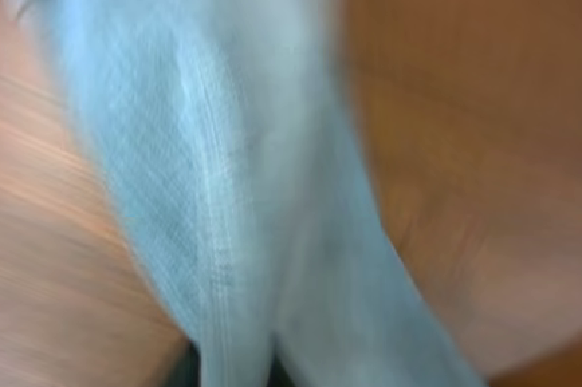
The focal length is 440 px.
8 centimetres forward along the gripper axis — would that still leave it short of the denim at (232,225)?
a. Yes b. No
a. Yes
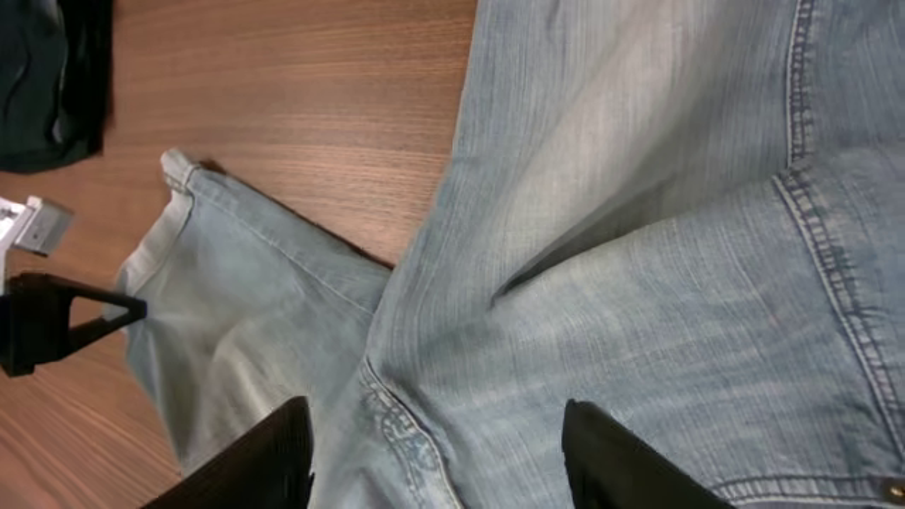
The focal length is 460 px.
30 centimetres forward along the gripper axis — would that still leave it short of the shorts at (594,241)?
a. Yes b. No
b. No
